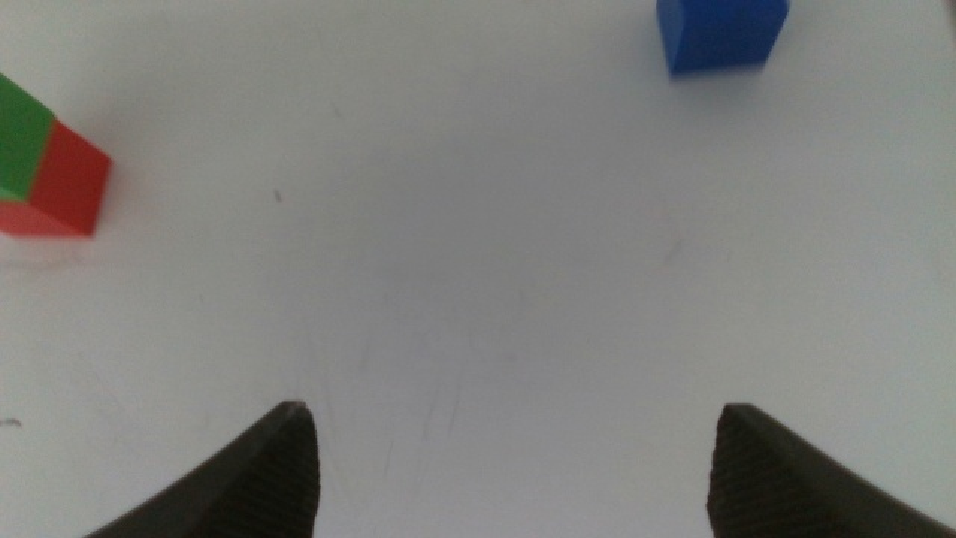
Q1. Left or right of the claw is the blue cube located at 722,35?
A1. Right

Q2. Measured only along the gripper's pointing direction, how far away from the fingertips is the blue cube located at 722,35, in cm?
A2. About 26.0 centimeters

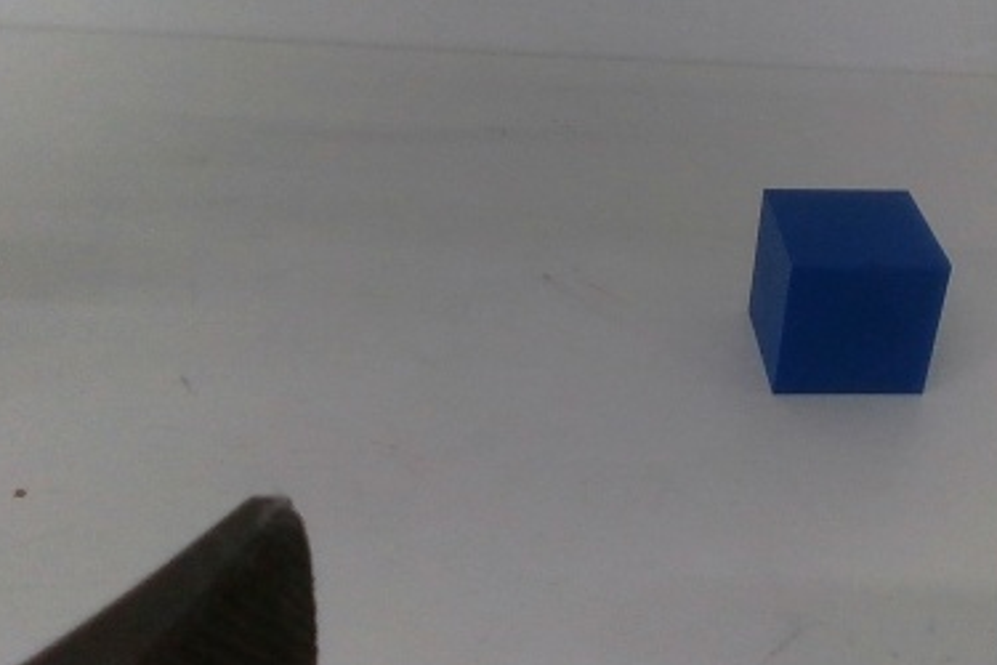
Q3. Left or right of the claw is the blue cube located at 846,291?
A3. Right

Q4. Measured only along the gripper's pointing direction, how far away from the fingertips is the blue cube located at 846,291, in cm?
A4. About 25.5 centimeters

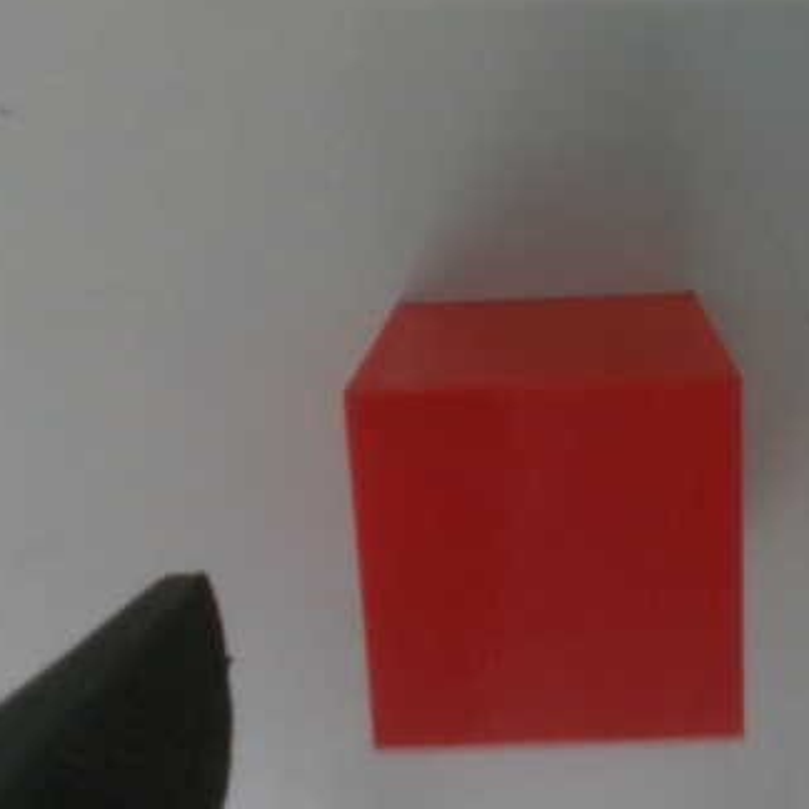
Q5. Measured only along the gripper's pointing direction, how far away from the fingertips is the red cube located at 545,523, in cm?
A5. About 2.6 centimeters

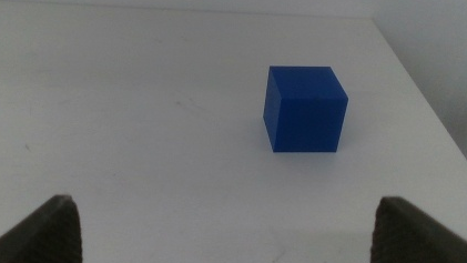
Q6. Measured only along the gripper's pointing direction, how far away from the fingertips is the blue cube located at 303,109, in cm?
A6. About 25.4 centimeters

